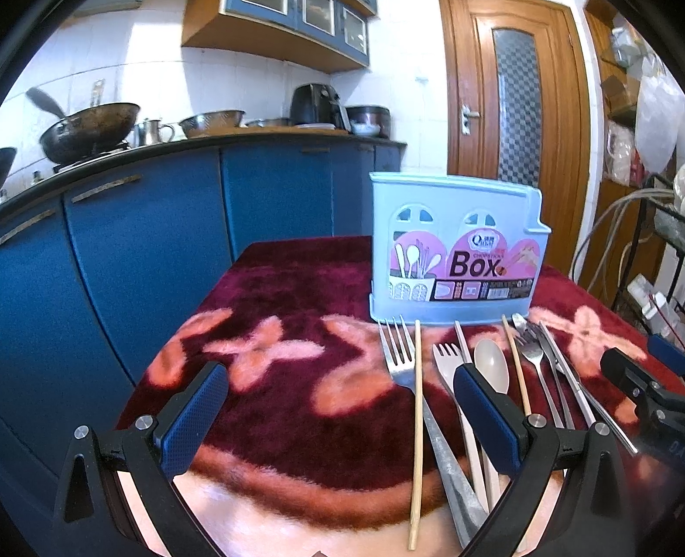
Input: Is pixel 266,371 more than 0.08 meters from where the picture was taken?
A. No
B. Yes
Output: B
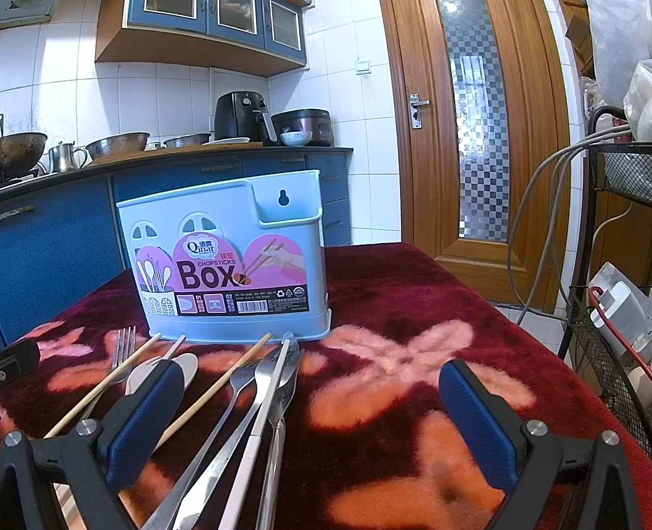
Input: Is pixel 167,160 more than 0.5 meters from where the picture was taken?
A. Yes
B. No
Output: A
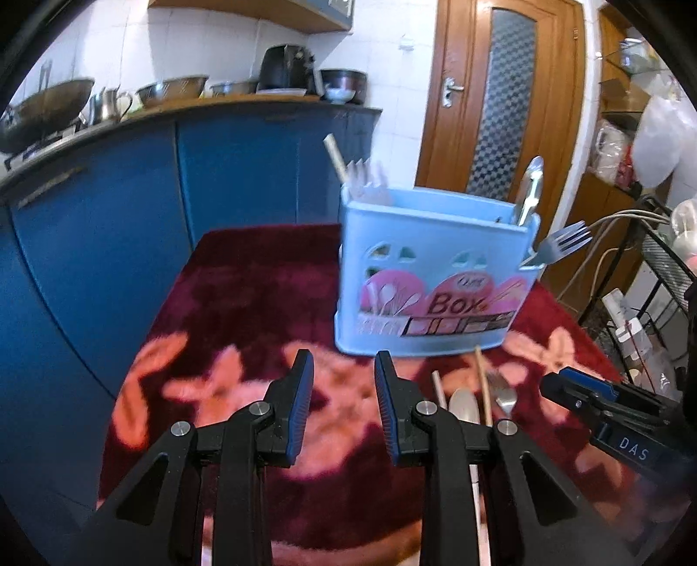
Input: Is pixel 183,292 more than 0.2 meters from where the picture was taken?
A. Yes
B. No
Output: A
